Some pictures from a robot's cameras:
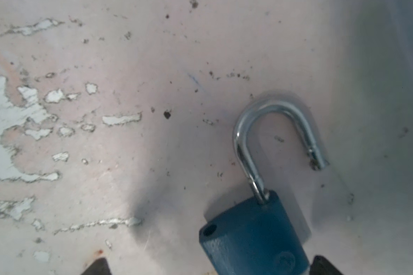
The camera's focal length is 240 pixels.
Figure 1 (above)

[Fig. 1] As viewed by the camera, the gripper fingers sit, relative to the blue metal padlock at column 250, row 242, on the left.
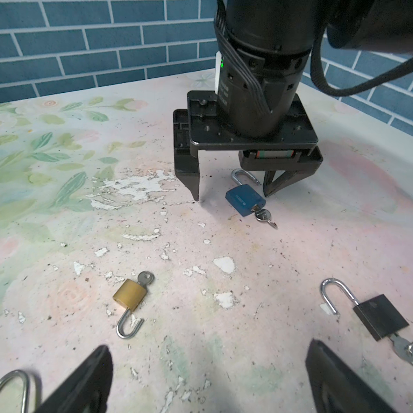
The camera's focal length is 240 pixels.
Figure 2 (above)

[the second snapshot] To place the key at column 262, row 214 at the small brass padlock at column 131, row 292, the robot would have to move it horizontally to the left in the image.
